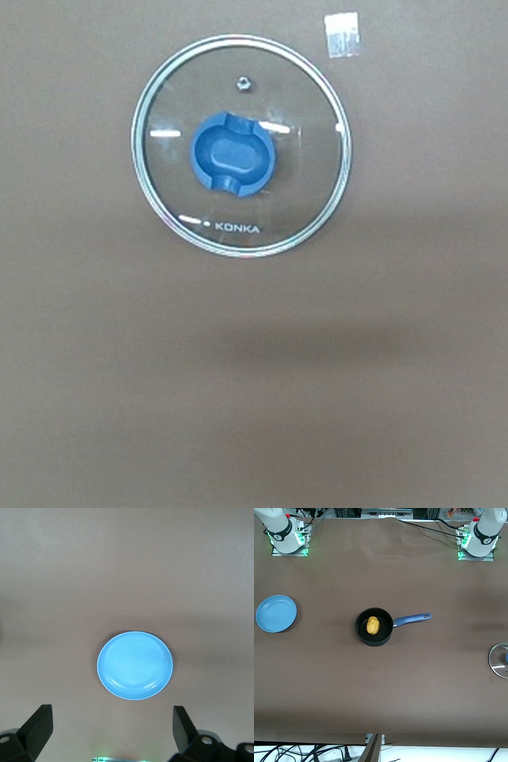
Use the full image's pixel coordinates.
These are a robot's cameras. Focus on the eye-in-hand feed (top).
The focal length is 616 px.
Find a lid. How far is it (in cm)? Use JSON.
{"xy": [242, 144], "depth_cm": 44.7}
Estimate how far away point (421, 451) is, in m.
0.58
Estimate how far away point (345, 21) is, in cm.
45.6
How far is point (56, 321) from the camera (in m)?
0.53
